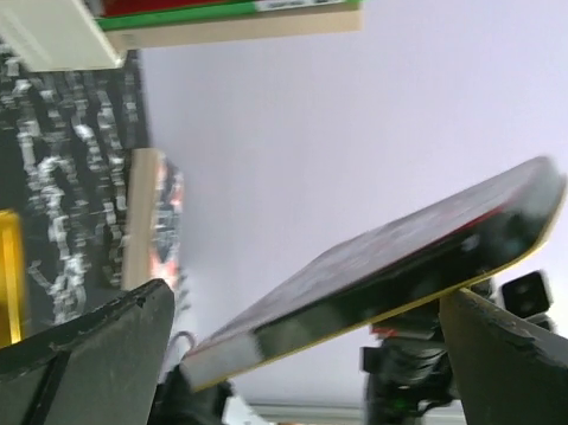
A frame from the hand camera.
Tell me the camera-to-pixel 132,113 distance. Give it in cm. 65.9
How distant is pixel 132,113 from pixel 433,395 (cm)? 52.6
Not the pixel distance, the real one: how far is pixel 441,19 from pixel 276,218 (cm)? 39.9
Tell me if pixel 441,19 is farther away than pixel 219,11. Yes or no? Yes
